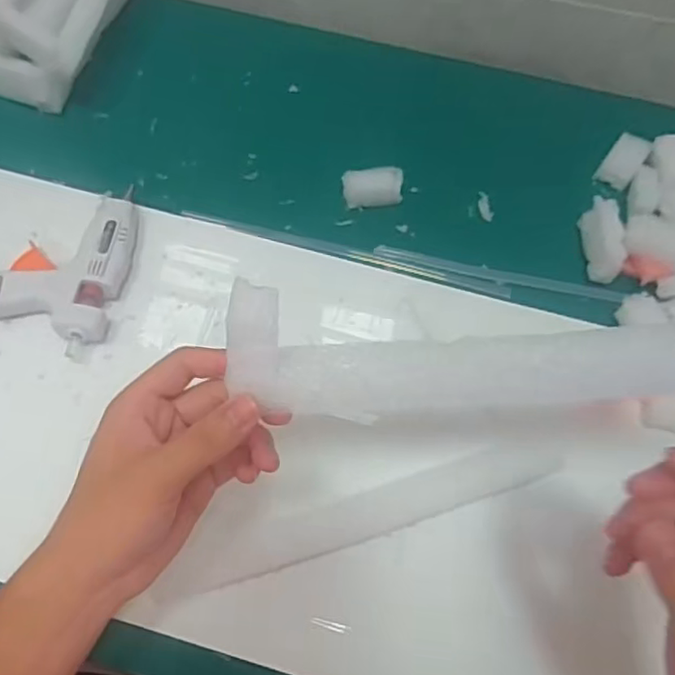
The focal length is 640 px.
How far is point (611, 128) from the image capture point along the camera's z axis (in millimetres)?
621

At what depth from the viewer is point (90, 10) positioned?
0.54 m

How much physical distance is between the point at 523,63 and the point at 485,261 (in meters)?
0.26

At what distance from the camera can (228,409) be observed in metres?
0.29

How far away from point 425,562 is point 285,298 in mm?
210

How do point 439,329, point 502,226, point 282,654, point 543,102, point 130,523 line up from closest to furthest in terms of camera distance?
1. point 130,523
2. point 282,654
3. point 439,329
4. point 502,226
5. point 543,102

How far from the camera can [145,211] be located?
501 mm

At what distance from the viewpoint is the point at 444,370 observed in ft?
1.55

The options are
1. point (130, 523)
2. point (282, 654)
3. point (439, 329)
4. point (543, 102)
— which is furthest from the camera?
point (543, 102)

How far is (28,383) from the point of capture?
42.3cm

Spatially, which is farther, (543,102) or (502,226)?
(543,102)

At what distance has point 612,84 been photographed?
0.67 meters

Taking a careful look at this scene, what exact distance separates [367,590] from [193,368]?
0.590 feet

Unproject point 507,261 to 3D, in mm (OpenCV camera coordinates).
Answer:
(134, -60, 542)

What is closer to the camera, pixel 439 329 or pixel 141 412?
pixel 141 412

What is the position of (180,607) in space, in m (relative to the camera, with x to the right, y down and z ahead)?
(-0.095, 0.163, 0.366)

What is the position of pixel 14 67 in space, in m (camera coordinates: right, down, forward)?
(-0.280, -0.232, 0.543)

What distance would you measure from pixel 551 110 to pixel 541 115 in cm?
1.2

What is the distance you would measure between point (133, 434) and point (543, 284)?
361mm

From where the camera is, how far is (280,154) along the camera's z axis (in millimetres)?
573

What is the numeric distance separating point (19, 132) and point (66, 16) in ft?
0.33

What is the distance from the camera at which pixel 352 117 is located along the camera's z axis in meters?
0.60
